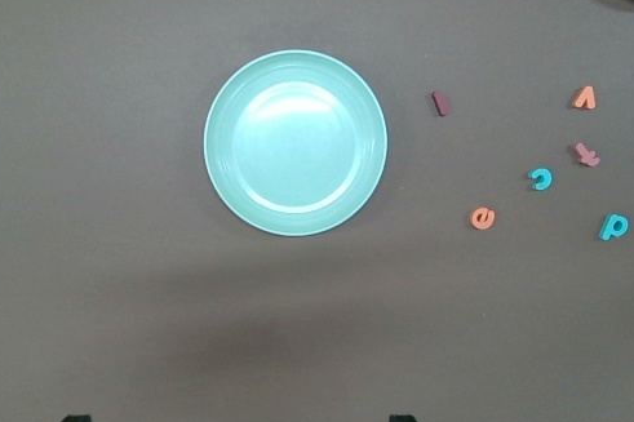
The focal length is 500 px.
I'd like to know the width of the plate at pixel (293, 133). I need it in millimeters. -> Around 196 mm, I'd say.
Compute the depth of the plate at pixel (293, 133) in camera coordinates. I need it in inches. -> 21.8 in, roughly.
